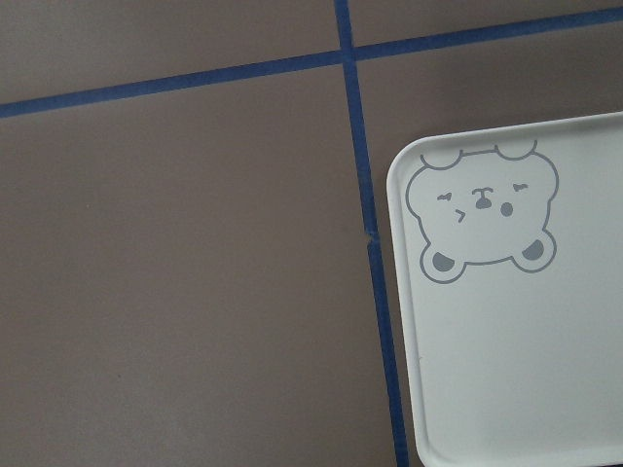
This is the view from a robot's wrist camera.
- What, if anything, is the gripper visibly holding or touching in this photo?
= Nothing visible; no gripper in view
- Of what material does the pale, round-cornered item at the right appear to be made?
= Apparently plastic
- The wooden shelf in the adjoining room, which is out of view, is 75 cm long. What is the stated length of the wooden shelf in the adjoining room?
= 75 cm
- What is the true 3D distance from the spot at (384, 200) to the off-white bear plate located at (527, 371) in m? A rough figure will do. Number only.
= 0.17
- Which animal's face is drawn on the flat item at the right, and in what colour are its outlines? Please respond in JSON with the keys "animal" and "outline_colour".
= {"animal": "bear", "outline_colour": "grey"}
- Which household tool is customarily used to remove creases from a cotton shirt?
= A clothes iron
